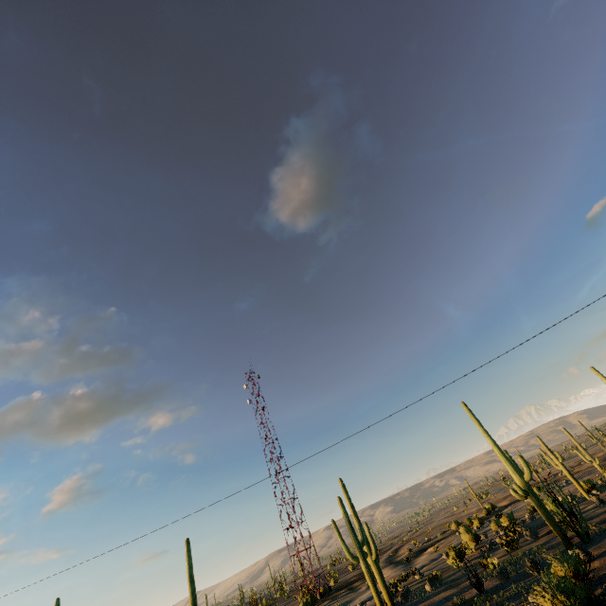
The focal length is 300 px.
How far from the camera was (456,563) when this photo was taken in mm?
30172

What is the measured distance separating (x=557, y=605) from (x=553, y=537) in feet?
69.5

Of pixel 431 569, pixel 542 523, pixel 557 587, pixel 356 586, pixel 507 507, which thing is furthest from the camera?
pixel 507 507

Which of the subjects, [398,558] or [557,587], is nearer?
[557,587]

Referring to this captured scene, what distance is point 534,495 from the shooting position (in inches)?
835

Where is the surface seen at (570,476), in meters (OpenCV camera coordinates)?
(32.75, 21.27, 37.09)

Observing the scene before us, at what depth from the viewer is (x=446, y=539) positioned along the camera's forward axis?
63906 millimetres

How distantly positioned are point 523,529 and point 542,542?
314 inches

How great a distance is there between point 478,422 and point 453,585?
13.2 meters

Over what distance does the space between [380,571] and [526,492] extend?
13.3 m

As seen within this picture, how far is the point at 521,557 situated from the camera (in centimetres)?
2303

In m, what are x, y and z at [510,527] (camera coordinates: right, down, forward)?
(22.94, 24.82, 33.44)

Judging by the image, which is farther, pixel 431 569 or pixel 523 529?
pixel 431 569

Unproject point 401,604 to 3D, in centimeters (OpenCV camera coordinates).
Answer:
(837, 2552, 2564)

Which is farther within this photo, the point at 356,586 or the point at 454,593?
the point at 356,586

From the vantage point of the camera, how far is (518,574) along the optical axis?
65.7 feet

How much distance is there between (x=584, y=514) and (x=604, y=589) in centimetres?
2398

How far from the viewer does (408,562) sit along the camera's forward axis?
59062 mm

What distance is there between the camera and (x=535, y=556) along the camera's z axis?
22.0 metres

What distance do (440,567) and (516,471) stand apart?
856 inches

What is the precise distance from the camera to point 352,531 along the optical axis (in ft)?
79.6

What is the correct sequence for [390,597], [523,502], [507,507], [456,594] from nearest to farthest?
[456,594] → [390,597] → [523,502] → [507,507]

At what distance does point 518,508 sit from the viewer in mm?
58781
